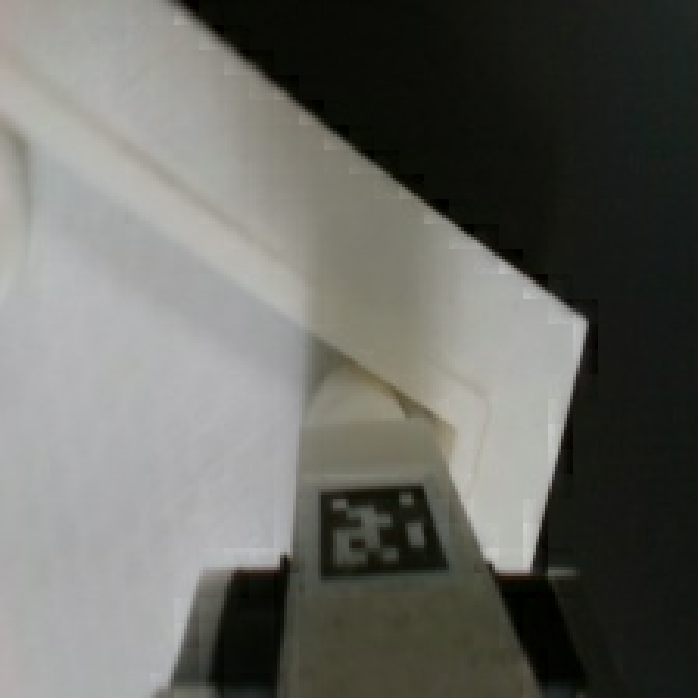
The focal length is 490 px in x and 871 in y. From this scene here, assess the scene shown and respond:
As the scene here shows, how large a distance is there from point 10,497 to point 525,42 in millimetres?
168

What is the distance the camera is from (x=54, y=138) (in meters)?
0.112

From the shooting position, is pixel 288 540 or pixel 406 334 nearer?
pixel 406 334

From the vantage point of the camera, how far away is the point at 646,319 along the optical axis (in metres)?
0.159

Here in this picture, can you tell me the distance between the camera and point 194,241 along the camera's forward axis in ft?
0.380

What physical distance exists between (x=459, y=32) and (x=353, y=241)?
0.180 feet

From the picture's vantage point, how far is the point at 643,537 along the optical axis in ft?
0.544

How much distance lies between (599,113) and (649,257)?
3.1 cm

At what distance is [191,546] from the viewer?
0.149 meters

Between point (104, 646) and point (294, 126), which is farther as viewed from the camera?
point (104, 646)

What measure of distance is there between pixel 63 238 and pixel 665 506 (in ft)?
0.631

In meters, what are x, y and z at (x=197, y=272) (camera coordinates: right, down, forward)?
(-0.045, -0.011, 0.141)

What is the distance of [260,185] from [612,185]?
109 mm

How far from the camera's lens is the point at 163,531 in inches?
5.81

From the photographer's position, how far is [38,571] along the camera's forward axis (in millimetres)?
145

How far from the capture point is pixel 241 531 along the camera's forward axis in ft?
0.492

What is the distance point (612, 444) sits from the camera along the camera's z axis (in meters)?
0.161

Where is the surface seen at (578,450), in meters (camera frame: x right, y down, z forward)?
(0.073, 0.020, 0.160)

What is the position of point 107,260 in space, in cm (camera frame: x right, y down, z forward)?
(-6.9, -1.3, 13.8)

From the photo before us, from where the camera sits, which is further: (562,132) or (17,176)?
(562,132)

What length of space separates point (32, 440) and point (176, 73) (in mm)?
78
